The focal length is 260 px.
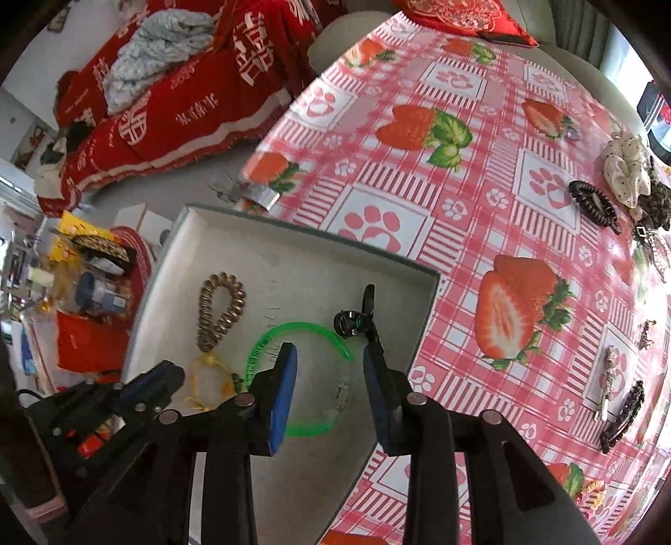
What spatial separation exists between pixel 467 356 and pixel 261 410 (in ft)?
0.440

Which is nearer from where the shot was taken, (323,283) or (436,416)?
(436,416)

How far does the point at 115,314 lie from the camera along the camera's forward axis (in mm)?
457

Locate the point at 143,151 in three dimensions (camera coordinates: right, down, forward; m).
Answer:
(-0.892, -0.651, 0.878)

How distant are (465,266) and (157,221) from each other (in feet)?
3.919

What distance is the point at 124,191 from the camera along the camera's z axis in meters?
1.216

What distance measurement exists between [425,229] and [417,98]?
0.165 meters

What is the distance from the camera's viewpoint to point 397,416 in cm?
7.2

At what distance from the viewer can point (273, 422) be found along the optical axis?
72 millimetres

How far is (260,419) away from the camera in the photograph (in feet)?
0.236

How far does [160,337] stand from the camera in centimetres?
20.6

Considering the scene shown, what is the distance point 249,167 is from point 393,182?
0.138 m

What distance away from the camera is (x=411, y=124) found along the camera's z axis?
0.201 m

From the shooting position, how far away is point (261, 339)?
17.7cm

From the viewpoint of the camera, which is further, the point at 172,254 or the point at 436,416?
the point at 172,254

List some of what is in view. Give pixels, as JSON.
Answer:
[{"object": "green bangle", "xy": [300, 380]}]

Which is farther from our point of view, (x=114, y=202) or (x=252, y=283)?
(x=114, y=202)

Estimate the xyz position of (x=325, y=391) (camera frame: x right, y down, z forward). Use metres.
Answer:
(-0.002, 0.068, 0.159)
